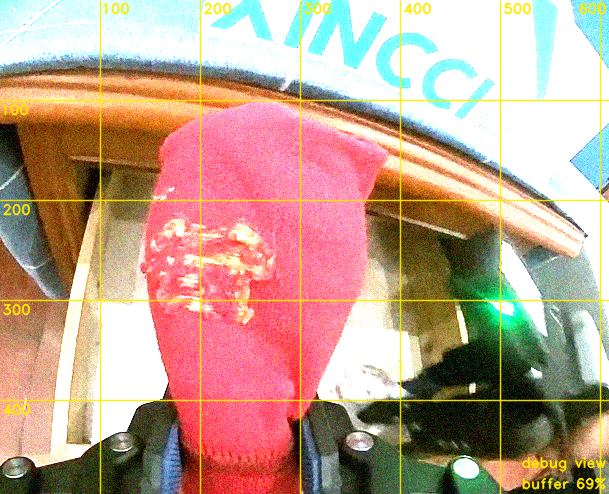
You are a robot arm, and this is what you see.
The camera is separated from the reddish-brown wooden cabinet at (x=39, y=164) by 17.3 centimetres.
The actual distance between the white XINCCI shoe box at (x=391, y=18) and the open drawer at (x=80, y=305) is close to 25.8 centimetres.
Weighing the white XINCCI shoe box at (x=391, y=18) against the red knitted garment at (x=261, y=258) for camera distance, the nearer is the red knitted garment.
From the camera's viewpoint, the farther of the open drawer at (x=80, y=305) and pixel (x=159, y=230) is the open drawer at (x=80, y=305).
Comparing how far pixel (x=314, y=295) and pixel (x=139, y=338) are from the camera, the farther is pixel (x=139, y=338).
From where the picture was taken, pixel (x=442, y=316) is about 38.0 centimetres away.
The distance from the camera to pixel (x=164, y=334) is 7.6 centimetres.
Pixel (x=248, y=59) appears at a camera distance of 14.0 centimetres.
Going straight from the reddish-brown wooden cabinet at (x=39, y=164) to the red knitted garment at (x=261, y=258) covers 18.7 centimetres.
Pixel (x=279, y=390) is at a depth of 8.1 centimetres.
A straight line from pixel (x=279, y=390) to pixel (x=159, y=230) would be 4.7 centimetres long.
